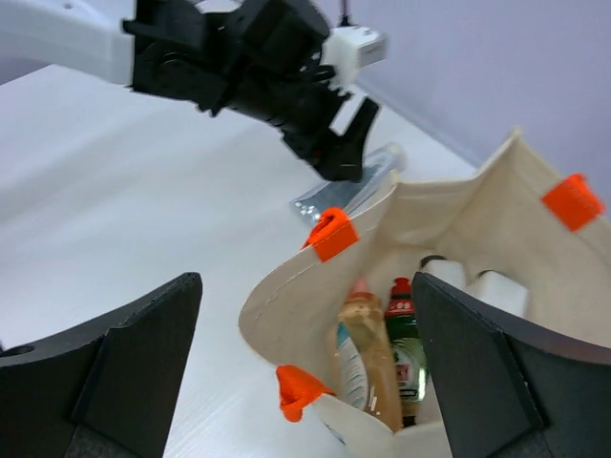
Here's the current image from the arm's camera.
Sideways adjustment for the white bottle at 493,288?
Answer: Looks like 19.2cm right.
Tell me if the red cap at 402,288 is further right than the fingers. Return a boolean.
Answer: true
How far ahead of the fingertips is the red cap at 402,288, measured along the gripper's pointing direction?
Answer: 17.0cm in the pointing direction.
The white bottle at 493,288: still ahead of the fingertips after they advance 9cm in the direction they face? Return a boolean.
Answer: true
